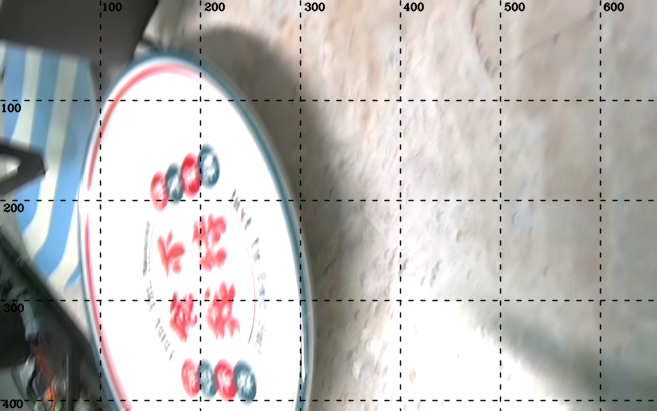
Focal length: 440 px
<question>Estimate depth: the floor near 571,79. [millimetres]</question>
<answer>roughly 117 mm</answer>
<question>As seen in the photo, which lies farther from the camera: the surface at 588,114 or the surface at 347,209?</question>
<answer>the surface at 347,209</answer>
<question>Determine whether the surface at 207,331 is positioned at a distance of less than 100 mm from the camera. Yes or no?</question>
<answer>no</answer>
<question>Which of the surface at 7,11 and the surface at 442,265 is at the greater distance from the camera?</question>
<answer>the surface at 7,11</answer>
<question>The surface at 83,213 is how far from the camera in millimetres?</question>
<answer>roughly 274 mm</answer>
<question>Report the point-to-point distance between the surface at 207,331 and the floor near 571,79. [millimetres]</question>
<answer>roughly 180 mm</answer>
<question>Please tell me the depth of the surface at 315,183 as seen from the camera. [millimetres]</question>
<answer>roughly 173 mm</answer>
